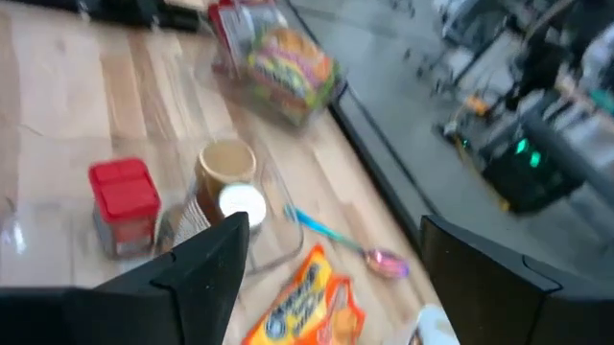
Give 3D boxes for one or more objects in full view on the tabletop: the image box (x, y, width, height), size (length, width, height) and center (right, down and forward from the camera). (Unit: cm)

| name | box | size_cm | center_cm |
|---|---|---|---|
| spoon with blue handle | [284, 205, 125, 74] | [19.5, 3.3, 2.3] | [5.6, 9.8, 45.3] |

